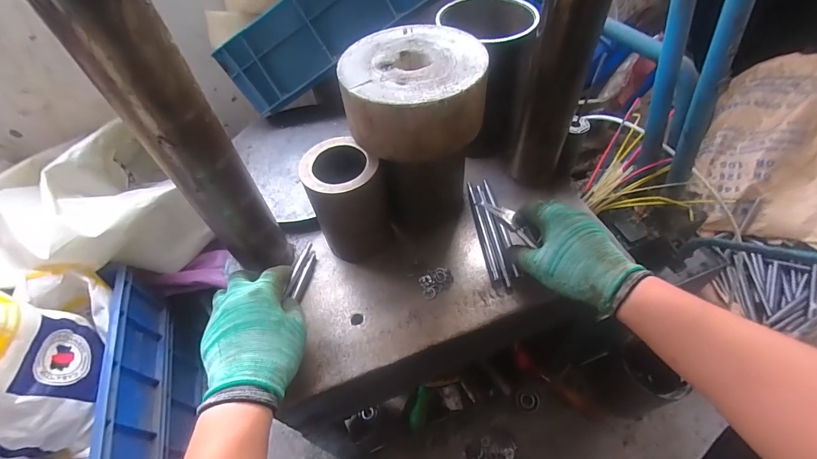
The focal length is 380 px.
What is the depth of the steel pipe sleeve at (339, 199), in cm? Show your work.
Edges: (326, 139), (374, 255)
True size ≈ 15.2 cm
Size in the image = √((374 − 326)² + (255 − 139)²) = 126 px
Depth = focal length × true size ÷ size in the image = 380 × 15.2 ÷ 126 = 45.8 cm
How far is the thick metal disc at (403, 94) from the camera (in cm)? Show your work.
Edges: (338, 80), (487, 80)
True size ≈ 15.4 cm
Size in the image = 487 − 338 = 149 px
Depth = focal length × true size ÷ size in the image = 380 × 15.4 ÷ 149 = 39.3 cm
